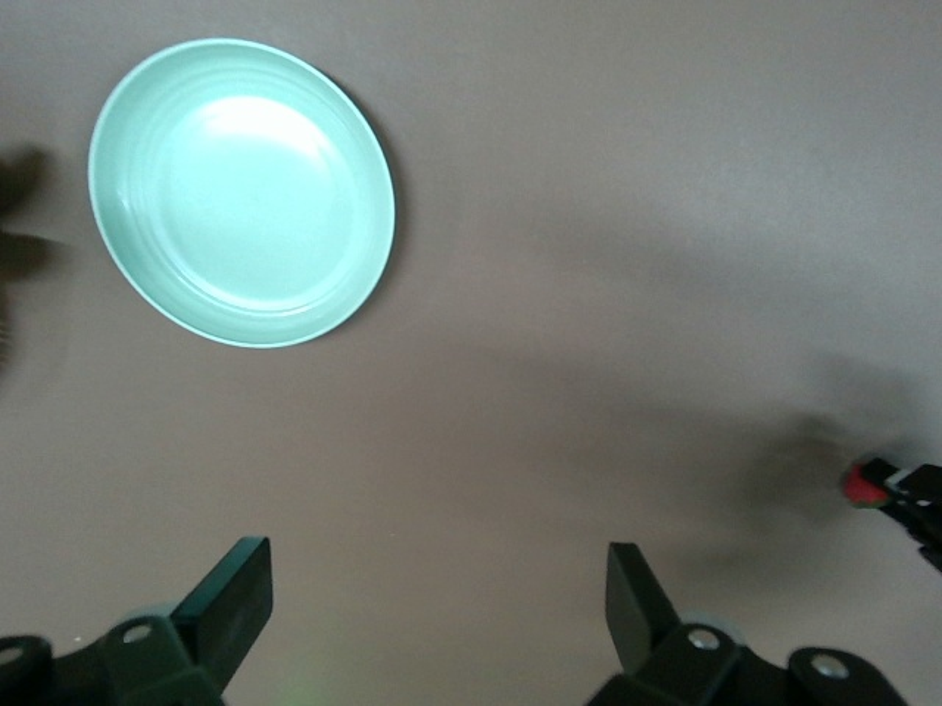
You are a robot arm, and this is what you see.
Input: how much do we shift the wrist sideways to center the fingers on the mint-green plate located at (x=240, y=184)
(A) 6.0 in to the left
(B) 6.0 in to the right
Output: A
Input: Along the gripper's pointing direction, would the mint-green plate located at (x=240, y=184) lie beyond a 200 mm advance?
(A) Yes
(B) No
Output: A
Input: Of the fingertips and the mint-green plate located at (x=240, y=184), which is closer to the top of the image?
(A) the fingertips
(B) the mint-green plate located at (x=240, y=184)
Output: B
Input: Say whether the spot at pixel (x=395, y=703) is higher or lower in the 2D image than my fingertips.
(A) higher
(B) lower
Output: B
